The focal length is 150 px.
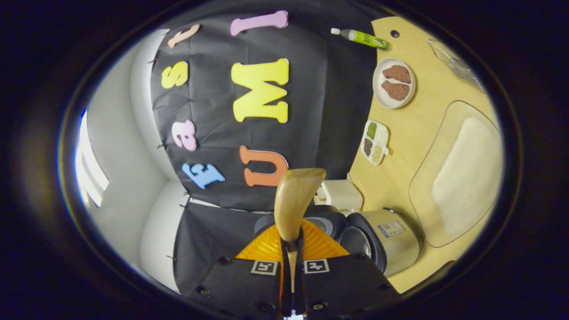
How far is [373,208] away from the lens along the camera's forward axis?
485 millimetres

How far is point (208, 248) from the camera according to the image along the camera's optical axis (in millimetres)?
785

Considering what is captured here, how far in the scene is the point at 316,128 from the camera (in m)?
0.67

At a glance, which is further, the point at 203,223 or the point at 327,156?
the point at 203,223

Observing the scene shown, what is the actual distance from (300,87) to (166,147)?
1101 millimetres

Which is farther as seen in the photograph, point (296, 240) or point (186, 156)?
point (186, 156)

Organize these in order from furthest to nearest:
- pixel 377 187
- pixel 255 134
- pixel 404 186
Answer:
pixel 255 134 > pixel 377 187 > pixel 404 186

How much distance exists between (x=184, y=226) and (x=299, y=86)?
1455mm

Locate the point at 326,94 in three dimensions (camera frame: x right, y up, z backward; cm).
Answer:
(18.2, 35.1, -55.9)

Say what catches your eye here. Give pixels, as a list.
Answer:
- bowl [394, 83]

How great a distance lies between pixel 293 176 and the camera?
8.4 centimetres

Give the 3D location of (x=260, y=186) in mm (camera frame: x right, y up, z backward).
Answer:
(-174, -173, -925)

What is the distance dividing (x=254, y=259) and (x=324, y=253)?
1.76 inches

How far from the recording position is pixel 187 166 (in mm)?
918

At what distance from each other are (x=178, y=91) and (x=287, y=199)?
998 mm

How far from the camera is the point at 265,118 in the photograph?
674 millimetres

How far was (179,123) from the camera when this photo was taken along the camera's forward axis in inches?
28.20

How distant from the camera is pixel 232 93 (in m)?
0.61
